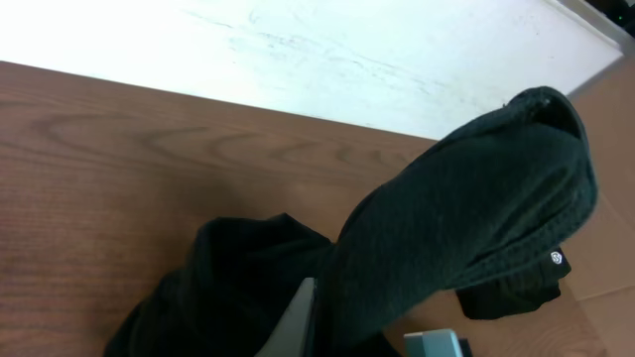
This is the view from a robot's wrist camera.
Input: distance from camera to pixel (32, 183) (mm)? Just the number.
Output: 351
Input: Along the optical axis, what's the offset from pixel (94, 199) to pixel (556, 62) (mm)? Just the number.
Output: 303
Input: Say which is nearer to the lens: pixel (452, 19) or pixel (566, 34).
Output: pixel (452, 19)
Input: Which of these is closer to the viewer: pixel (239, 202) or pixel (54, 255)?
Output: pixel (54, 255)
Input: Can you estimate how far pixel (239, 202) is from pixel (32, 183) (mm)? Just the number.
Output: 232
